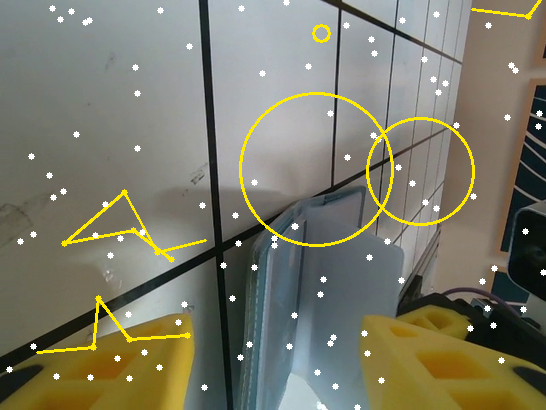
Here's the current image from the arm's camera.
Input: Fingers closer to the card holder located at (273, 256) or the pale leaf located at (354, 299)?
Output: the card holder
